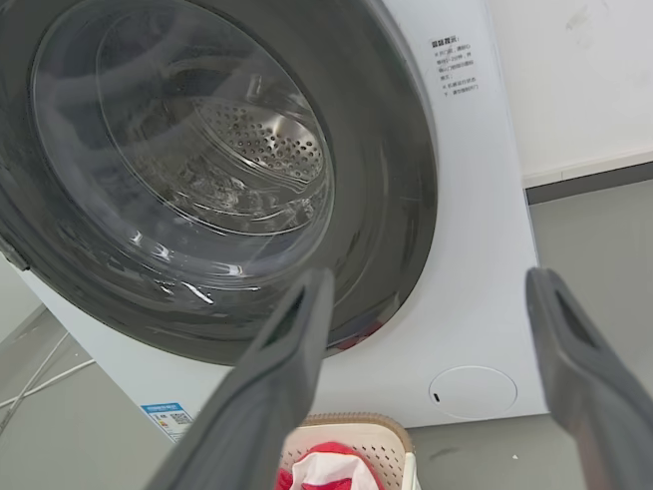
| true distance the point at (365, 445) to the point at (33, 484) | 72.6 centimetres |
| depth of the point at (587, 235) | 91.4 centimetres |
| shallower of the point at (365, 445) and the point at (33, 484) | The point at (365, 445) |
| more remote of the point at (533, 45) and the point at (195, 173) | The point at (533, 45) |
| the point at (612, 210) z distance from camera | 94.5 centimetres |
